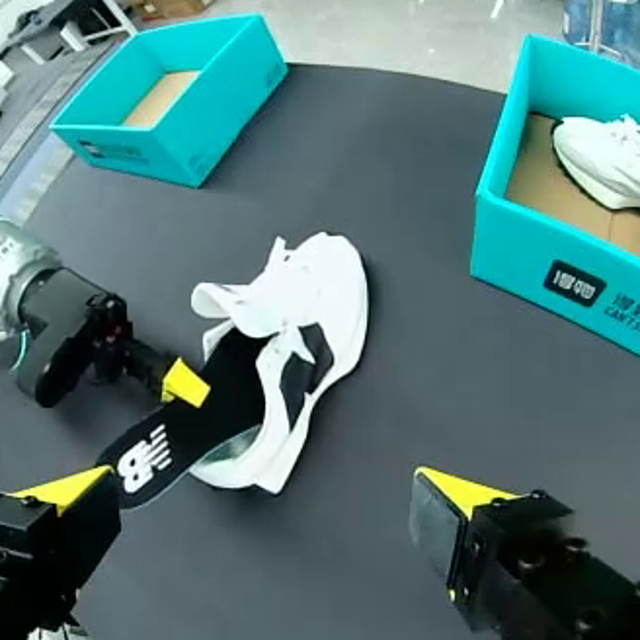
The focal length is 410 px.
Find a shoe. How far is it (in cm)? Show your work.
Location: (307, 299)
Endpoints: (280, 240), (280, 490)
Span in pixels = 490 - 240 = 250 px
True span: about 25.4 cm
Depth = focal length * true span / span in pixels = 410 * 25.4 / 250 = 41.7 cm
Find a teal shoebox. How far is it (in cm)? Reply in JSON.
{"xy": [607, 293], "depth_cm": 27.1}
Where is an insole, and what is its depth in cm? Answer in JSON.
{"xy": [155, 451], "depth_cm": 31.0}
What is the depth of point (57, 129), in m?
0.676
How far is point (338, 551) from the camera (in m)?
0.363
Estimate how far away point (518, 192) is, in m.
0.413
